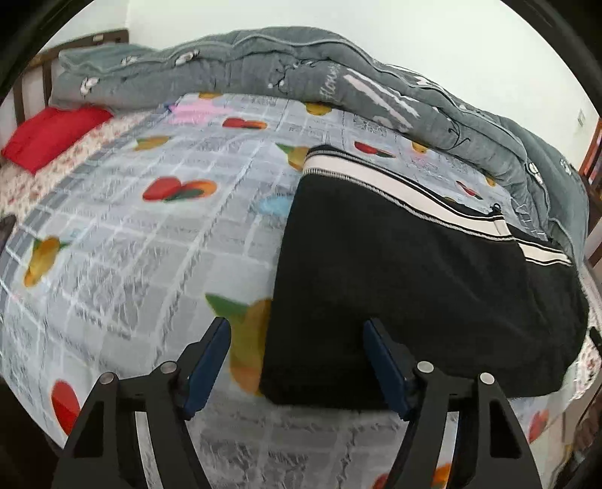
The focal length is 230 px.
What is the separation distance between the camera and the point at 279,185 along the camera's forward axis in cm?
23.1

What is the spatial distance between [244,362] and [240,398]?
0.83 inches

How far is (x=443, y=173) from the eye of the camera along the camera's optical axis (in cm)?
39.5

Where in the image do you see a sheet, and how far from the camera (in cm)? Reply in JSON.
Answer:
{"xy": [158, 240], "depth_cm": 16.0}

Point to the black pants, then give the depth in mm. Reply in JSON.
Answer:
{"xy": [414, 285], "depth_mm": 142}

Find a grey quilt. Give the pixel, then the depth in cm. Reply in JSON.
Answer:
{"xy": [301, 71], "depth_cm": 37.7}

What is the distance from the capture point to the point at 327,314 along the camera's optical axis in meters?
0.123

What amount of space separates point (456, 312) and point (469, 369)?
0.042 meters

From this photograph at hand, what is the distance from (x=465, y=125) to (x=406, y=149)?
0.186 m

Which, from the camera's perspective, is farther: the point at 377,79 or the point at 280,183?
the point at 377,79

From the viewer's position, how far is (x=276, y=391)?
0.107 meters

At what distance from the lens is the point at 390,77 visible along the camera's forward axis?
0.362 meters

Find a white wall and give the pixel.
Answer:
(414, 34)

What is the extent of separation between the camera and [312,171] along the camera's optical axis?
0.208 metres

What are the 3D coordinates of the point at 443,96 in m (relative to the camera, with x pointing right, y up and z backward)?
(0.336, 0.380, -0.353)

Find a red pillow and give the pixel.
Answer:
[49, 131]

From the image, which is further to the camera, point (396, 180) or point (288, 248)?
point (396, 180)

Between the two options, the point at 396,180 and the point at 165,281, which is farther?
the point at 396,180

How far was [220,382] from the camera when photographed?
0.110 meters

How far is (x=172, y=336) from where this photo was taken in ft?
0.393

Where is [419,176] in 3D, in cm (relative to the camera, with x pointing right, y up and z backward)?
(21.0, 14.4, -34.1)

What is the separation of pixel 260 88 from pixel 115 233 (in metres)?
0.452
